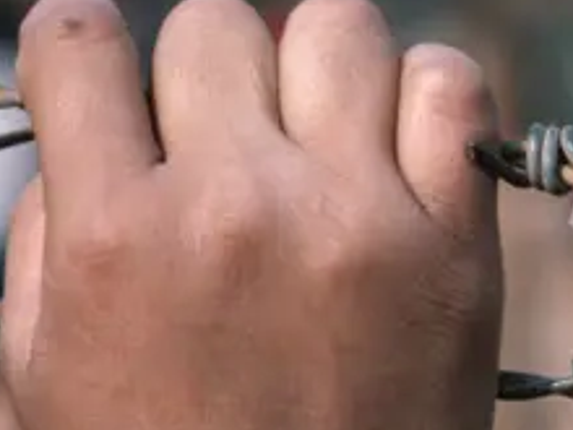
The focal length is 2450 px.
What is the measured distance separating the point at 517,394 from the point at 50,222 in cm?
37

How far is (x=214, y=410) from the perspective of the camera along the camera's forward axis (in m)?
1.28

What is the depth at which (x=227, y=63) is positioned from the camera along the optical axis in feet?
4.40

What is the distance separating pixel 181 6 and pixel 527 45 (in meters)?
6.18

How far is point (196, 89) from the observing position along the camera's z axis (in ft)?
4.37

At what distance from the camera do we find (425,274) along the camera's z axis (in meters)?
1.29

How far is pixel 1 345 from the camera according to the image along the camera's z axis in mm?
1368

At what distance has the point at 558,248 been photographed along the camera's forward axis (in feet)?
33.3

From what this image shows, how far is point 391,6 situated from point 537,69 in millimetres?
4930

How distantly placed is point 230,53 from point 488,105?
15cm

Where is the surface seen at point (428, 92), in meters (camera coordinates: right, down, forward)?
(0.08, -0.07, 1.34)

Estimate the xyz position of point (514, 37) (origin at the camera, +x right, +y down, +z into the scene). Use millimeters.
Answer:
(689, -537, 7395)

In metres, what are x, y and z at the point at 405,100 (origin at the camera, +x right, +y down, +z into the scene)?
(0.07, -0.06, 1.35)

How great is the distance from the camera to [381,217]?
128cm

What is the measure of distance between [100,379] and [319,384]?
12cm

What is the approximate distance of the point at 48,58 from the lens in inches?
53.4

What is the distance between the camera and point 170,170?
4.27ft

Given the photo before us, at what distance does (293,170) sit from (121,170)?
92 mm
